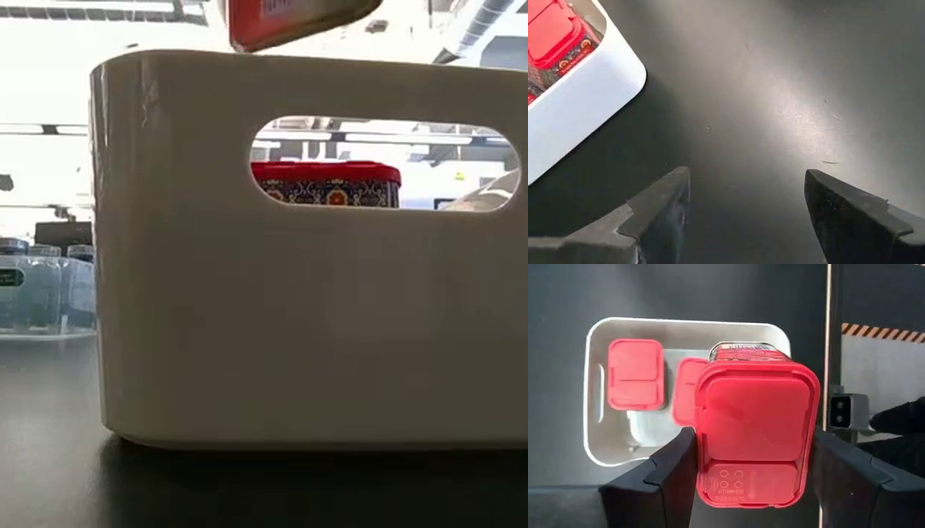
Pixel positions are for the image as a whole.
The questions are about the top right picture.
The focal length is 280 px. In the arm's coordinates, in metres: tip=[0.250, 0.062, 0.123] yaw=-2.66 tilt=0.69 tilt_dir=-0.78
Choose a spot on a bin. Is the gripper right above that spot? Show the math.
Bin: pixel (570, 94)
Where the gripper would land: (773, 199)
Error right in the image ≈ -0.142 m
Error up in the image ≈ 0.074 m
Image right, in the arm's axes = (cos(yaw), sin(yaw)) = (cos(-2.66), sin(-2.66)) = (-0.886, -0.463)
Image up, in the arm's axes = (-sin(yaw), cos(yaw)) = (0.463, -0.886)
Move = error right × image right + error up × image up = -0.142 × (-0.886, -0.463) + 0.074 × (0.463, -0.886) = (0.160, 0.000) m
Goal = tip + move = (0.250, 0.062) + (0.160, 0.000) = (0.410, 0.062) m
Distance to move = √(0.160² + 0.000²) = 0.160 m
Lined up (within 0.02 m)? 0.160 ≥ 0.02, so no
